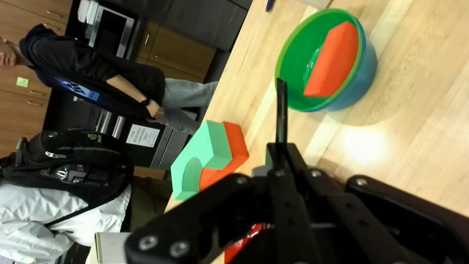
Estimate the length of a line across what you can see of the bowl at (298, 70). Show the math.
Real span ≈ 12.2 cm
Edge pixels: (305, 19), (345, 108)
Span in pixels = √((345 − 305)² + (108 − 19)²) = 98 px
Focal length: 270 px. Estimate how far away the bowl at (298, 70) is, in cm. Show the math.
Depth = focal length × real span ÷ span in pixels = 270 × 12.2 ÷ 98 = 33.6 cm
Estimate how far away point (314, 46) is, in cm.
35.8
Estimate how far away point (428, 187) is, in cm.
24.2
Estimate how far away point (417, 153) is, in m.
0.255
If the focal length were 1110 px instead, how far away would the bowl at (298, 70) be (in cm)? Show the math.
Depth = focal length × real span ÷ span in pixels = 1110 × 12.2 ÷ 98 = 138.2 cm
